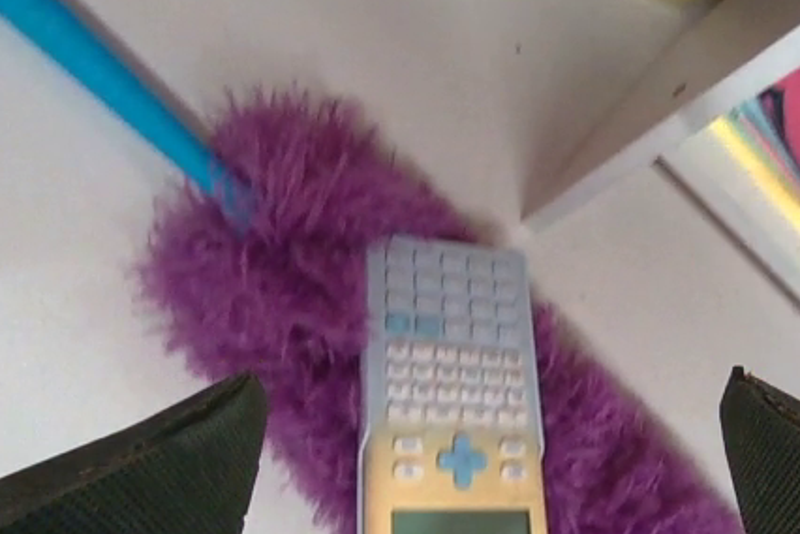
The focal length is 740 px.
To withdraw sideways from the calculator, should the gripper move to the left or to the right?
right
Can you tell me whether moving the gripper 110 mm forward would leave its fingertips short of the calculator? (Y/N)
N.
